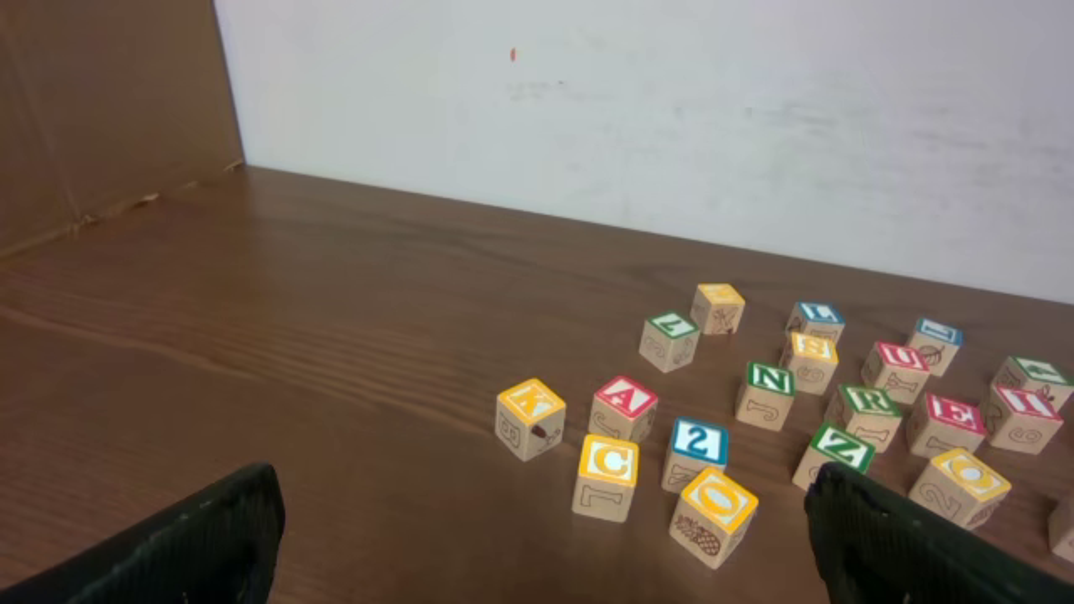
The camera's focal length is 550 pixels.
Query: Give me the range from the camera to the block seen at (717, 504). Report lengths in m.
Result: 0.265 m
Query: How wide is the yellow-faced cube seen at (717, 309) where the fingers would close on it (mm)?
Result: 41 mm
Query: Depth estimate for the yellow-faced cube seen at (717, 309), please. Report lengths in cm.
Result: 43.3 cm
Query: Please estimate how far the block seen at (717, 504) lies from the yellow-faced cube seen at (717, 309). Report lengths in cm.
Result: 20.0 cm
